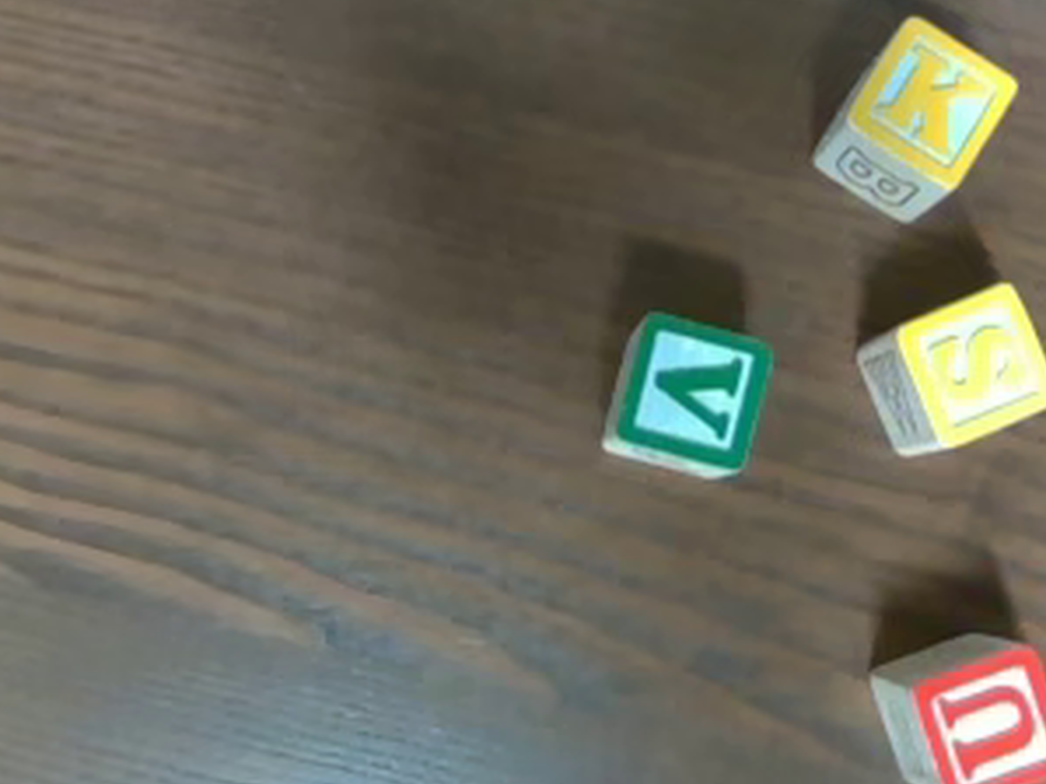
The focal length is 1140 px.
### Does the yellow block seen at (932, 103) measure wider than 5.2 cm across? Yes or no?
no

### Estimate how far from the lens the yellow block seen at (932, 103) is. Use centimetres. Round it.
~26 cm

